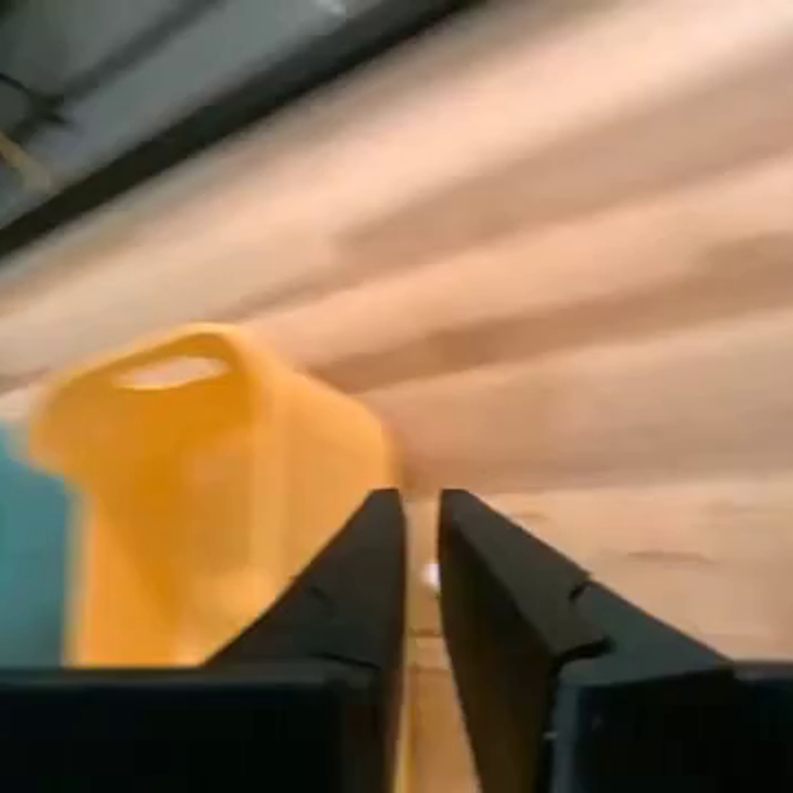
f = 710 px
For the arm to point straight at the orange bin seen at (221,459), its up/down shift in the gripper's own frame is 8.0 centimetres down.
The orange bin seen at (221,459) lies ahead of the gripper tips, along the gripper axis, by 18.6 centimetres.
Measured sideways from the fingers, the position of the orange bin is 7.1 centimetres left.
